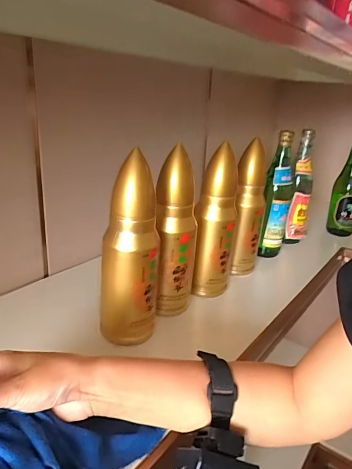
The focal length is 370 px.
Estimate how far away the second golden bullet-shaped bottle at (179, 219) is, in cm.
54.3
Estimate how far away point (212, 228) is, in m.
0.56
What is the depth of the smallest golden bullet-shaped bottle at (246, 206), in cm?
68.0
